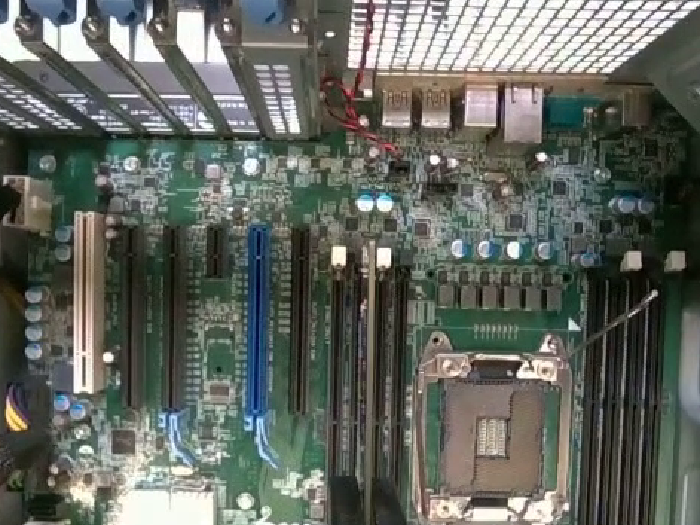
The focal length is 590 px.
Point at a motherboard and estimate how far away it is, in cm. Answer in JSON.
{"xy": [262, 320], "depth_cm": 28.1}
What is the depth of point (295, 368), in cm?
28.2
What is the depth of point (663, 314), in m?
0.28
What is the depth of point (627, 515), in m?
0.29
